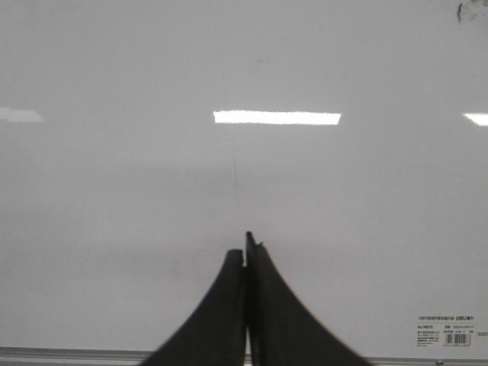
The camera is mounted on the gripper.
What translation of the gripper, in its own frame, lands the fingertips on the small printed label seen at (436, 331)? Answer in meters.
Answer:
0.163 right; 0.169 down; 0.160 forward
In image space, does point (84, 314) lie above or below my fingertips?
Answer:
below
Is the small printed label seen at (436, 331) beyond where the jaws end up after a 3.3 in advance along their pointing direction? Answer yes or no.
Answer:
yes
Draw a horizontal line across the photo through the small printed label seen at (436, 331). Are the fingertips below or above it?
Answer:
above
